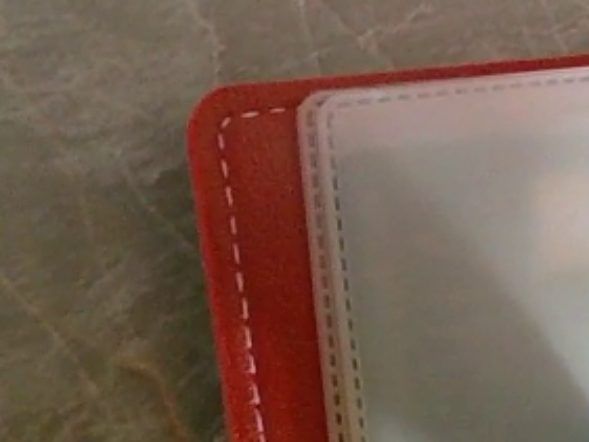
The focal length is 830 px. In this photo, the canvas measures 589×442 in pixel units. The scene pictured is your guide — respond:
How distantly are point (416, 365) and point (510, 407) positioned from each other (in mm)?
12

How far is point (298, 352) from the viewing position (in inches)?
3.49

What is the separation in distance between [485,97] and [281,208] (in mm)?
26

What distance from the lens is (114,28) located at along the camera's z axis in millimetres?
95

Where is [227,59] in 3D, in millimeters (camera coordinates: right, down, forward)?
(-7, -19, 97)

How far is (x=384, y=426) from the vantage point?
0.294 ft

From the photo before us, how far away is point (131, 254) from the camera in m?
0.096

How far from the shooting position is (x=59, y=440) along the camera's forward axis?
0.096 meters

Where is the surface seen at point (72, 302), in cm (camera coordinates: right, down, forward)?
(-2.4, 0.9, 9.6)

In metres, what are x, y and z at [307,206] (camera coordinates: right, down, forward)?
(0.002, -0.002, 0.088)

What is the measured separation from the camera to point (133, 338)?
0.097 metres

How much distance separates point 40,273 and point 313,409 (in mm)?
33

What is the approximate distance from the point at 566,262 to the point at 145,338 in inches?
1.91

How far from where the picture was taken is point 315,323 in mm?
89

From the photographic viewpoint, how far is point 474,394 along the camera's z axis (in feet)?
0.298

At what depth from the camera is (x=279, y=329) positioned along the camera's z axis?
0.290 ft

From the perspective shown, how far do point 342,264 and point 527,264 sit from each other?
0.021 meters

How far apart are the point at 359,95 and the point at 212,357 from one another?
1.36 inches
